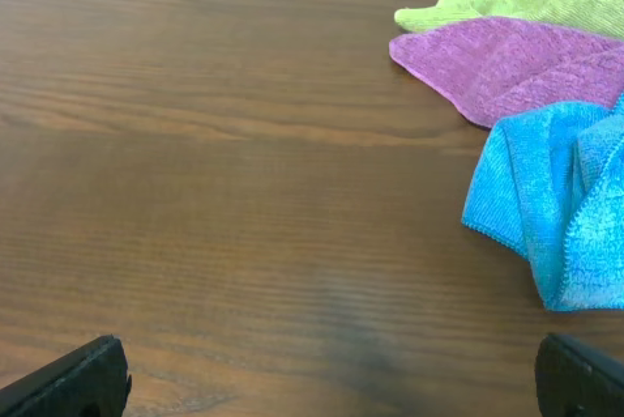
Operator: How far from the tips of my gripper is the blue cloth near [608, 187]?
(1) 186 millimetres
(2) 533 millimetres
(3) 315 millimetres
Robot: 1
